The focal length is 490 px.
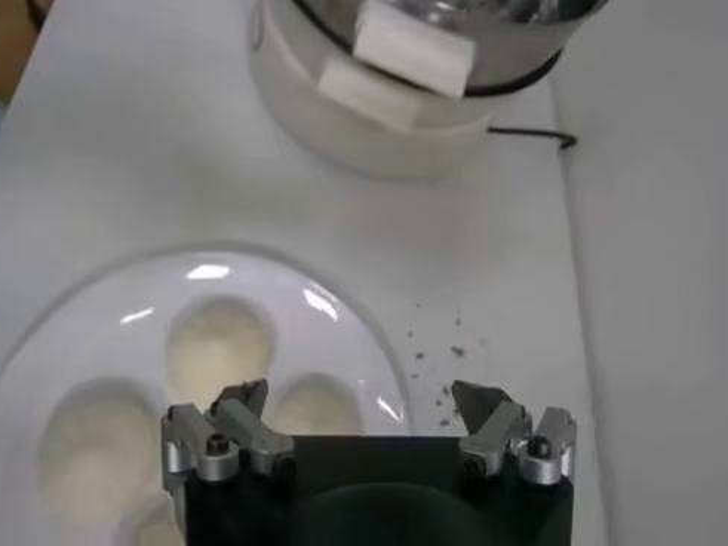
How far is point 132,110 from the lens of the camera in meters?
0.465

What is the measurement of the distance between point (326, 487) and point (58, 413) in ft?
0.971

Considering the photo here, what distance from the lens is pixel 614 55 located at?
0.569 meters

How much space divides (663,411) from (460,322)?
7.49 inches

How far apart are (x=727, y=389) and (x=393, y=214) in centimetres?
31.8

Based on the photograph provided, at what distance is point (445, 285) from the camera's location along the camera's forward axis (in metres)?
0.502

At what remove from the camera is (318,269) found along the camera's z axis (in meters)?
0.464

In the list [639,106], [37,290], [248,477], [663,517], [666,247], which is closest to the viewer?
[248,477]

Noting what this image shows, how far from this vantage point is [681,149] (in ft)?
1.542

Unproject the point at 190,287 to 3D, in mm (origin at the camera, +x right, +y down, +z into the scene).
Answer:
(-144, 12, 401)

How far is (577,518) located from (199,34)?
0.610 m

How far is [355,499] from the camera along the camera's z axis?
134 millimetres

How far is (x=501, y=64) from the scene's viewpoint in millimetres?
377

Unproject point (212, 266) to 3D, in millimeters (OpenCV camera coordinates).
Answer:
(-128, -6, 408)

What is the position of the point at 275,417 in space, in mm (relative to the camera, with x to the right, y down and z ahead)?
(-73, 118, 396)

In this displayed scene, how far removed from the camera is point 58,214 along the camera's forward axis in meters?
0.407

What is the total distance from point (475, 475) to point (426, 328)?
0.328m

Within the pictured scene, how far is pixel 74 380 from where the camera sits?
1.161 ft

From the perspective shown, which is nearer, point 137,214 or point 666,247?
point 137,214

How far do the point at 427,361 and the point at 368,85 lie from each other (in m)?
0.249

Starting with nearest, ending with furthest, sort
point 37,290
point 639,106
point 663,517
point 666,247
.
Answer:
point 37,290 < point 663,517 < point 666,247 < point 639,106

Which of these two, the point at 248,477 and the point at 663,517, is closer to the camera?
the point at 248,477

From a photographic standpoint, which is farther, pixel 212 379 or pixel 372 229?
pixel 372 229
